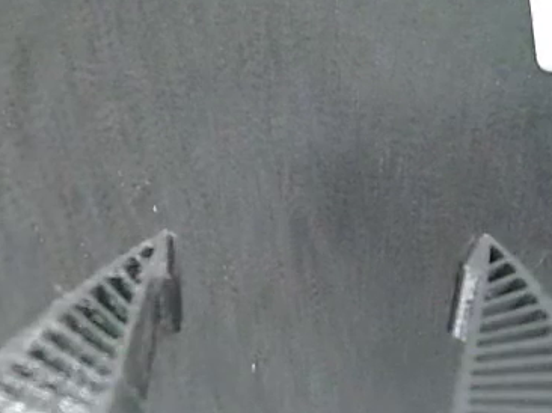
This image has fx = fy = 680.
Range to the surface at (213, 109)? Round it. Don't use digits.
Nineteen centimetres.
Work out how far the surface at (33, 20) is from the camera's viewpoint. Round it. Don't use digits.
Twenty centimetres.
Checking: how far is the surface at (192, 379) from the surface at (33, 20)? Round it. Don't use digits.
Eleven centimetres.
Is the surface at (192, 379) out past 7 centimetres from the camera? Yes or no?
Yes.
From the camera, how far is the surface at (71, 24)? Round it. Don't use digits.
Twenty centimetres.
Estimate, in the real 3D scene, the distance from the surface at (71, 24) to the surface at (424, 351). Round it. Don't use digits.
Thirteen centimetres.
